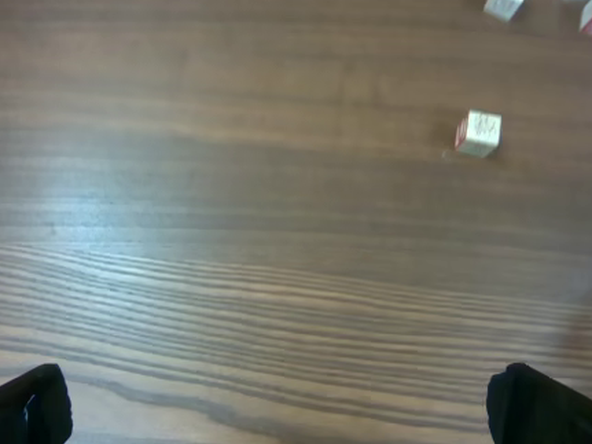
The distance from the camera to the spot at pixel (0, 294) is 15 inches.
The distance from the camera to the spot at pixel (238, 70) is 18 inches.
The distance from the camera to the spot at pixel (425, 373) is 15 inches.
